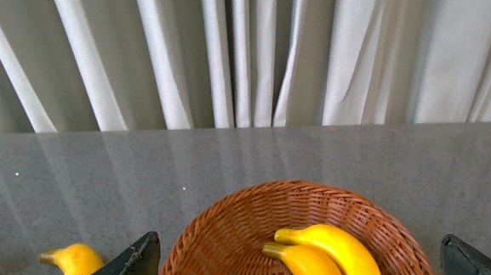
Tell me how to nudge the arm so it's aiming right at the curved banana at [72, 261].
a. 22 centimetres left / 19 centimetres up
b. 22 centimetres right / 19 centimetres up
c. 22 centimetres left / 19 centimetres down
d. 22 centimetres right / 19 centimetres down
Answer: c
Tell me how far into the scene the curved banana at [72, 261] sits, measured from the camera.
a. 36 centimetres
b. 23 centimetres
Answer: a
